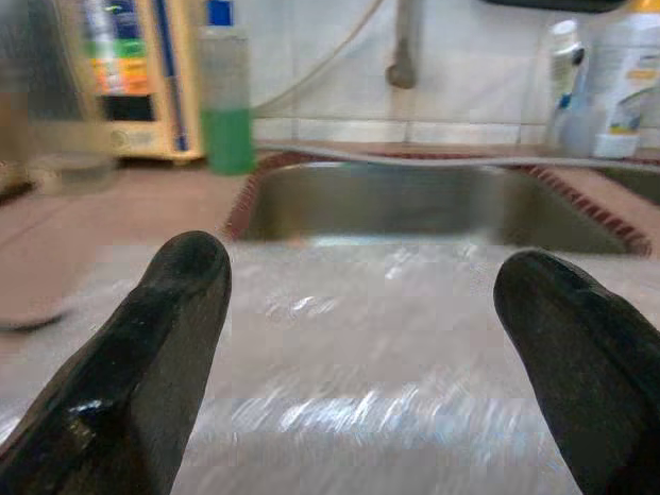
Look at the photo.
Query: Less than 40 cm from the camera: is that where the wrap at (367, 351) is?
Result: Yes.
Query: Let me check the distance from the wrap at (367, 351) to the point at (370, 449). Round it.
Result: 5 cm.
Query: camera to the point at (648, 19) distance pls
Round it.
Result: 58 cm.
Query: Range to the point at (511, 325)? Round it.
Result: 10 cm.
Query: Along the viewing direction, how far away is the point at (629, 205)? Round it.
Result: 50 cm.
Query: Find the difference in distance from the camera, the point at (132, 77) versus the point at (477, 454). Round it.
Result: 29 cm.
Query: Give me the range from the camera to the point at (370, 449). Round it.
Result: 20 cm.
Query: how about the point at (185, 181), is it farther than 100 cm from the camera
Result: No.
